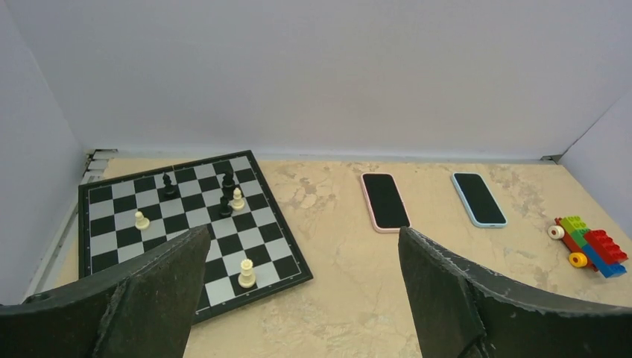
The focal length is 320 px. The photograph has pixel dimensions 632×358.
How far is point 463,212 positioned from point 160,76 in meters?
0.654

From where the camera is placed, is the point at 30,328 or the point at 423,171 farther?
the point at 423,171

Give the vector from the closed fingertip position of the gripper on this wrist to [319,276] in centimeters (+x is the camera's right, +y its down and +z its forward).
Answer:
(0.5, 13.3, 38.5)

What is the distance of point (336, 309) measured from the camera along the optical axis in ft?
1.636

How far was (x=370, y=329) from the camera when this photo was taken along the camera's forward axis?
19.13 inches

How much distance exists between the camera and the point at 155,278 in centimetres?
9.8

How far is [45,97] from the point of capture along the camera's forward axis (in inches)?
21.26

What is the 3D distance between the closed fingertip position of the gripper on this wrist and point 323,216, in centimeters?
47.2

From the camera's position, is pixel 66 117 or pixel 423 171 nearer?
pixel 66 117

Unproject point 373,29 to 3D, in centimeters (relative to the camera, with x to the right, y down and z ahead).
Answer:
(9.2, -26.4, 55.4)

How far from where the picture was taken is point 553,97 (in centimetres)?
72.3

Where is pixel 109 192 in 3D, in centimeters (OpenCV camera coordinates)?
(-37.5, 1.8, 56.2)

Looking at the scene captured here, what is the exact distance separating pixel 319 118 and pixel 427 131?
0.262 metres

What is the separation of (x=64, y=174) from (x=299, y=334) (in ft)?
1.687

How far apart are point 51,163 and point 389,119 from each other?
64.7 cm

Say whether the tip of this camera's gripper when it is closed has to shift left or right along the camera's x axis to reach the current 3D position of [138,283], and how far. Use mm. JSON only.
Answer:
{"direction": "left", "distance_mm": 43}

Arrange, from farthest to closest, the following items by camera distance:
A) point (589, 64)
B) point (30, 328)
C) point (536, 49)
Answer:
point (589, 64) → point (536, 49) → point (30, 328)

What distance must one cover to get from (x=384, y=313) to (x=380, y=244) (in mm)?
129

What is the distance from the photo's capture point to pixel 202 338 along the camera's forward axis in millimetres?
442

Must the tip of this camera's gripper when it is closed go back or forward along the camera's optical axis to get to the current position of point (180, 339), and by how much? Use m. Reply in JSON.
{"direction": "back", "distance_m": 0.032}

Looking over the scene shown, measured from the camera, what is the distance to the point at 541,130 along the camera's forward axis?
2.619 feet

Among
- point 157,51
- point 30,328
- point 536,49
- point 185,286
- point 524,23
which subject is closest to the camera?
point 30,328

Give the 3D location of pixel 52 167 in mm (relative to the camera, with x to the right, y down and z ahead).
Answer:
(-468, -25, 552)

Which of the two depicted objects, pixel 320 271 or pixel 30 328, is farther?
pixel 320 271

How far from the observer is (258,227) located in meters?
0.556

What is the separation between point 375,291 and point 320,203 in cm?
19.9

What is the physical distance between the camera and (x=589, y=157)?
813 mm
